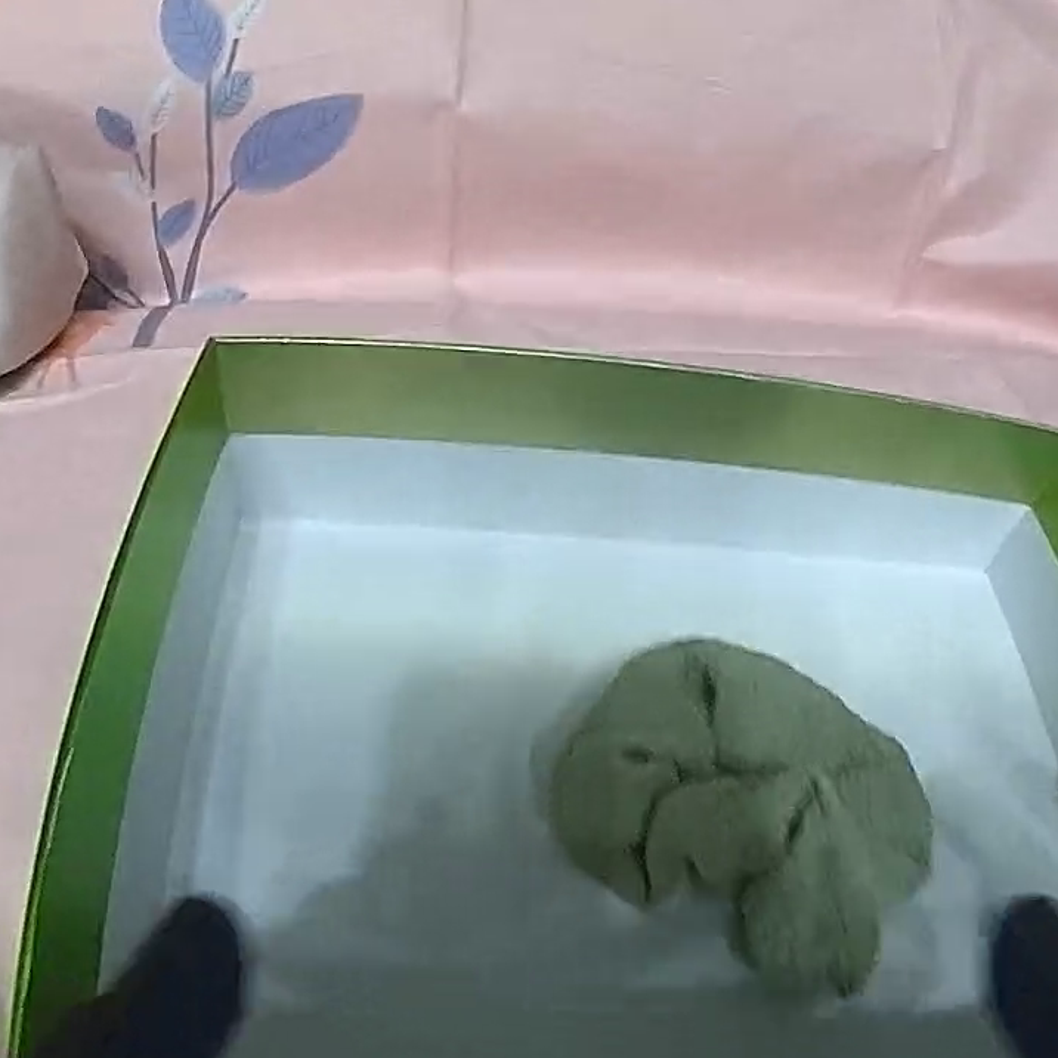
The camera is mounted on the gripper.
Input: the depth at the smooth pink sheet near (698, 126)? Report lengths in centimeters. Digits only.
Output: 36.7
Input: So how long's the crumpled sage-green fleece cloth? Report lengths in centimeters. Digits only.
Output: 9.9
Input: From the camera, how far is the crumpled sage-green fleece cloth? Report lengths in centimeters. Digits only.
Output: 20.8
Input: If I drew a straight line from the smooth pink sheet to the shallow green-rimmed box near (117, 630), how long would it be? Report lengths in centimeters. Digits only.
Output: 34.0
